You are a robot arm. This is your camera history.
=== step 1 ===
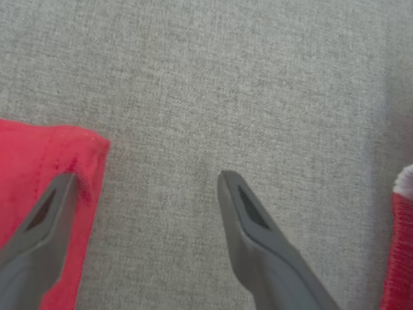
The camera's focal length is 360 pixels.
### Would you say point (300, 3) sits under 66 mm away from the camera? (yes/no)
No

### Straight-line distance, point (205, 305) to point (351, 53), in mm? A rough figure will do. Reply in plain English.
About 125 mm apart.

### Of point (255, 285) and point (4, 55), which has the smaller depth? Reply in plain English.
The nearer one is point (255, 285).

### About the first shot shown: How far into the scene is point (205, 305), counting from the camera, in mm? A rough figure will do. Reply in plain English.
Approximately 121 mm.

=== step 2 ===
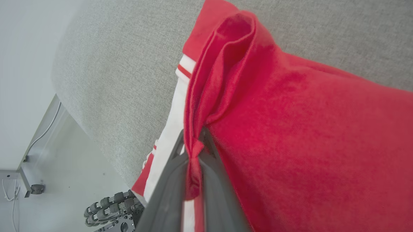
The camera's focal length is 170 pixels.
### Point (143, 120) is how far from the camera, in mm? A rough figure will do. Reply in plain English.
Maybe 191 mm.

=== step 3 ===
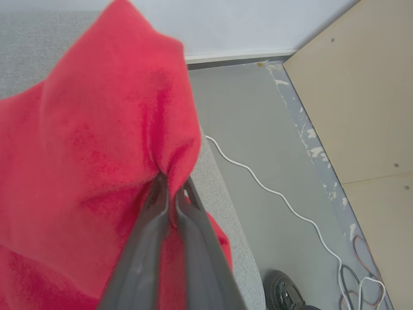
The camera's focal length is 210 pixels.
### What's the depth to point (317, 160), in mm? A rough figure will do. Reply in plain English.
791 mm.

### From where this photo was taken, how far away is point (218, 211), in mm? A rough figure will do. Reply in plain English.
279 mm from the camera.

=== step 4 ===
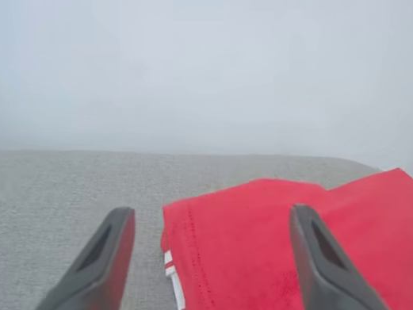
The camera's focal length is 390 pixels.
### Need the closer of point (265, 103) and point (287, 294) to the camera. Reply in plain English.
Point (287, 294) is closest.

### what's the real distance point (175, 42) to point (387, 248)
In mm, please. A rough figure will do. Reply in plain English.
roughly 375 mm

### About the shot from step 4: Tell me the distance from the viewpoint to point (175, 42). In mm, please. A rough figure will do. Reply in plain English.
Somewhere near 510 mm.

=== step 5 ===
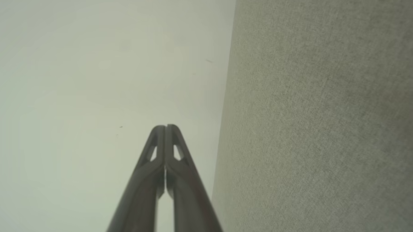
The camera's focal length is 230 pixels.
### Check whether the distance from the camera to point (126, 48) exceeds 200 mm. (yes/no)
Yes

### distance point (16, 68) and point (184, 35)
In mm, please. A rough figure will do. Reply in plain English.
About 337 mm.

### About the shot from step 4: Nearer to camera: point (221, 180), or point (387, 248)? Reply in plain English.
It's point (387, 248).

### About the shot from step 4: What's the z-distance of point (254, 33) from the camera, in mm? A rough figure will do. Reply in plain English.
The depth is 510 mm.

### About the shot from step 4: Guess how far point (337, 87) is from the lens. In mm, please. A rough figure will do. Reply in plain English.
About 551 mm from the camera.

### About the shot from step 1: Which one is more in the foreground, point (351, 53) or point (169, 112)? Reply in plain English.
Point (169, 112) is closest.

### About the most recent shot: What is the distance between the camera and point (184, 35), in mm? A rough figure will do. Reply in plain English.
Somewhere near 481 mm.

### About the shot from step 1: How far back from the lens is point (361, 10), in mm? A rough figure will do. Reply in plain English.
I'd say 177 mm.

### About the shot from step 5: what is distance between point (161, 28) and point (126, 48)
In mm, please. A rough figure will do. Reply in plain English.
83 mm or so.

